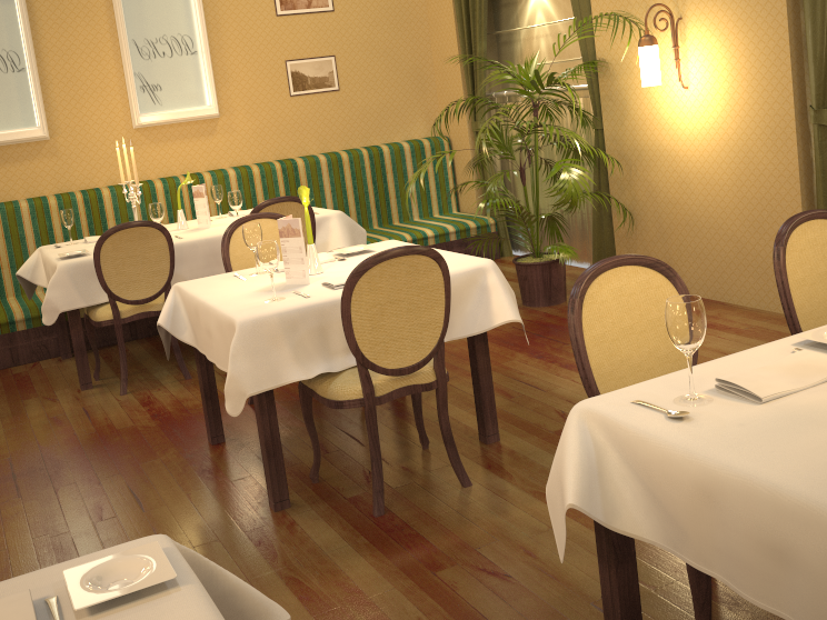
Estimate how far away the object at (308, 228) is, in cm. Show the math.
Endpoints: (303, 185), (316, 274)
Actual size ~ 39.1 cm
Size in the image = sqrt((316 - 303)**2 + (274 - 185)**2) = 90 px
Focal length ~ 990 px
Depth = focal length * actual size / size in the image = 990 * 39.1 / 90 = 430.1 cm
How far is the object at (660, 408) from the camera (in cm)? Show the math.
Endpoints: (631, 401), (687, 415)
Actual size ~ 12.5 cm
Size in the image = sqrt((687 - 631)**2 + (415 - 401)**2) = 58 px
Depth = focal length * actual size / size in the image = 990 * 12.5 / 58 = 213.4 cm
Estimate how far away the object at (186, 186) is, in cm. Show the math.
Endpoints: (187, 172), (180, 229)
Actual size ~ 37.4 cm
Size in the image = sqrt((187 - 180)**2 + (229 - 172)**2) = 57 px
Depth = focal length * actual size / size in the image = 990 * 37.4 / 57 = 649.6 cm
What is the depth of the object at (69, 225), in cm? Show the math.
Endpoints: (61, 209), (72, 244)
Actual size ~ 23.5 cm
Size in the image = sqrt((72 - 61)**2 + (244 - 209)**2) = 37 px
Depth = focal length * actual size / size in the image = 990 * 23.5 / 37 = 628.8 cm
